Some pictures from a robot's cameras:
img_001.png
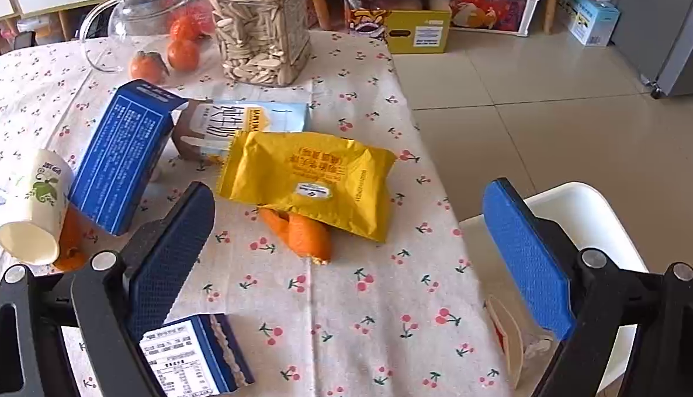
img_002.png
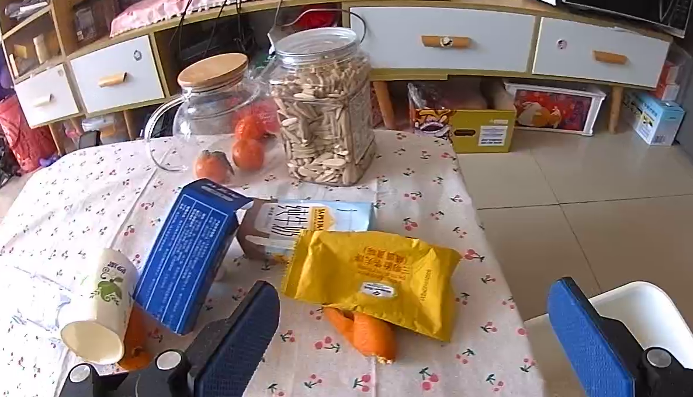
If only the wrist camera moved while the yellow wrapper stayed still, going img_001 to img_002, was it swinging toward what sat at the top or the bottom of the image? the top
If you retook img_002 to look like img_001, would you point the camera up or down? down
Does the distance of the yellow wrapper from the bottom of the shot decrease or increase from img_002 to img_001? increase
